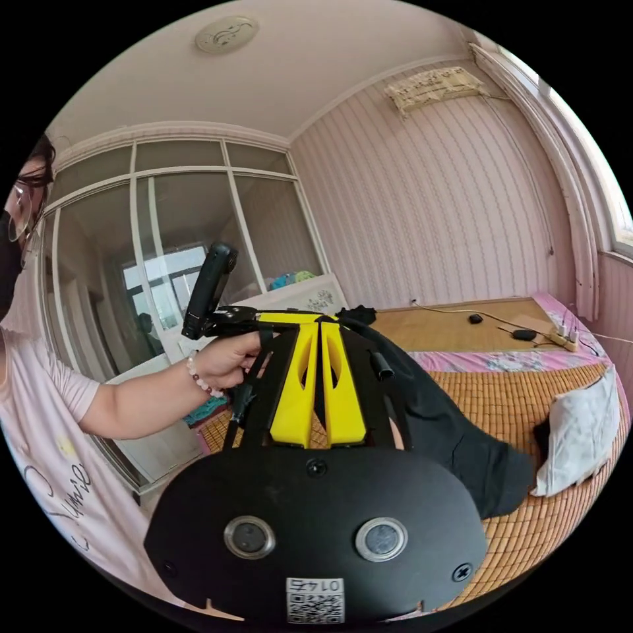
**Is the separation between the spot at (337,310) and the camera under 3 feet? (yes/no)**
No.

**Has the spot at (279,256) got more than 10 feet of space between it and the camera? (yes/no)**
No.

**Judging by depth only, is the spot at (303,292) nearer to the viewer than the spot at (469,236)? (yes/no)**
No.

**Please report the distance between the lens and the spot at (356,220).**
5.8 feet, roughly.

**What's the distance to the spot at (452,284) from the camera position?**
About 4.6 feet.

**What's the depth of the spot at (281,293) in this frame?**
I'd estimate 5.6 feet.

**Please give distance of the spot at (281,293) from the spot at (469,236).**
That's roughly 5.8 feet.

